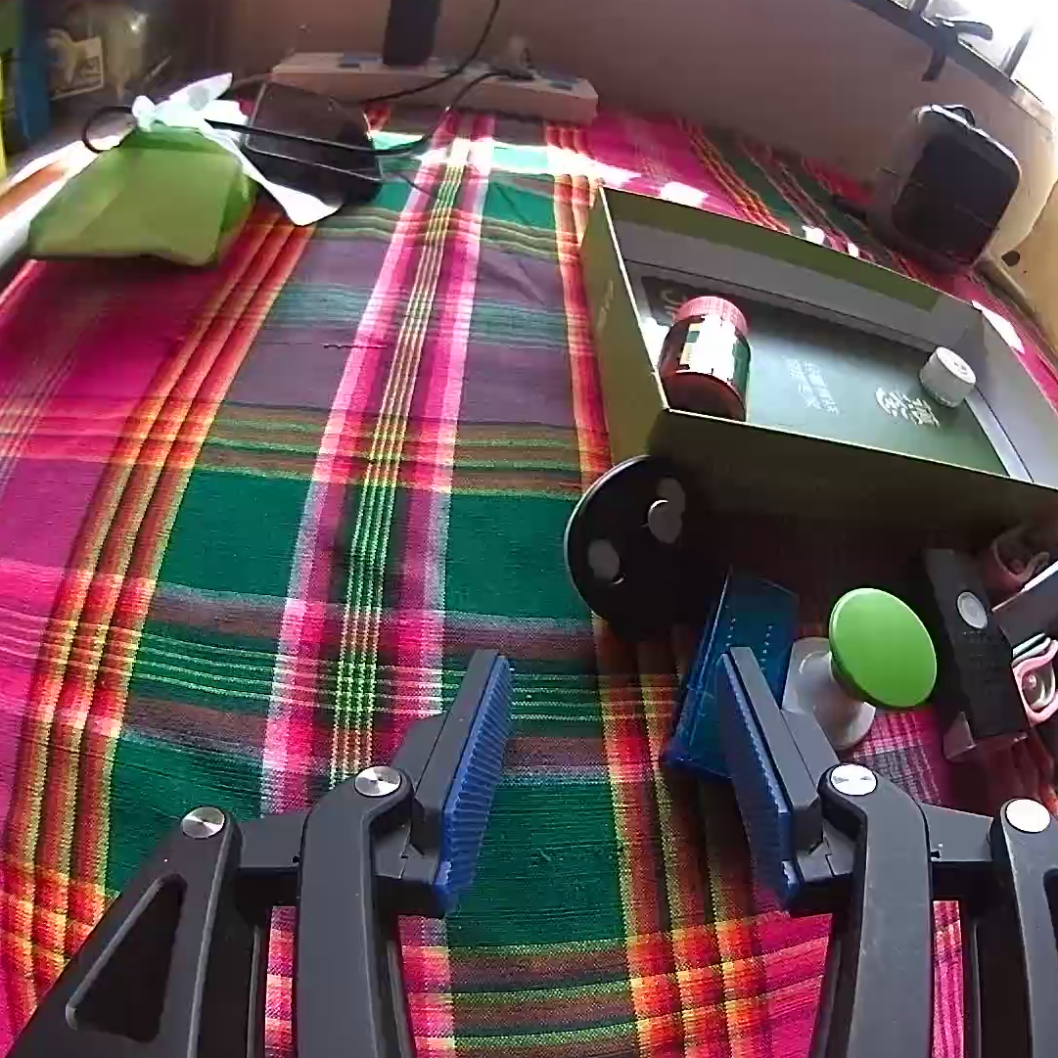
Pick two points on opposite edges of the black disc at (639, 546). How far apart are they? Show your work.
Actual span ≈ 4.2 cm
Opposite edges: (613, 468), (667, 629)
Apparent span = sqrt((667 - 613)^2 + (629 - 468)^2) = 170 px
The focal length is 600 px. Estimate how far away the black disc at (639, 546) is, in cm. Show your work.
Depth = focal length * actual span / apparent span = 600 * 4.2 / 170 = 14.8 cm
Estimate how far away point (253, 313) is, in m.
0.18
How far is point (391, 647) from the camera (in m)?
0.13
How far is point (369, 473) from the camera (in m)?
0.16
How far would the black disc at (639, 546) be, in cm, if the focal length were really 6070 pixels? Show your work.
Depth = focal length * actual span / apparent span = 6070 * 4.2 / 170 = 150.0 cm
